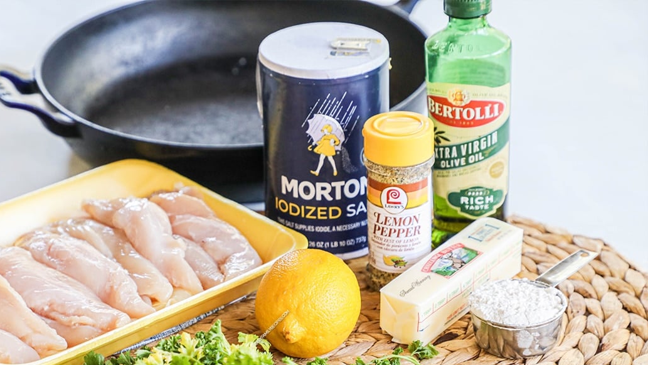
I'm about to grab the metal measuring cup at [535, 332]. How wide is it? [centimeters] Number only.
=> 5
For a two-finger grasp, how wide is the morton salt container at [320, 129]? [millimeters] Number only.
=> 75
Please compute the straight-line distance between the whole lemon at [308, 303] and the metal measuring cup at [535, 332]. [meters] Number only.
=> 0.13
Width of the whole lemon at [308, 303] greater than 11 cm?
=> no
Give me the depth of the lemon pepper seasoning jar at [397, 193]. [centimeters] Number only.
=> 79
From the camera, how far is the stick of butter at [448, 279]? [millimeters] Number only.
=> 785
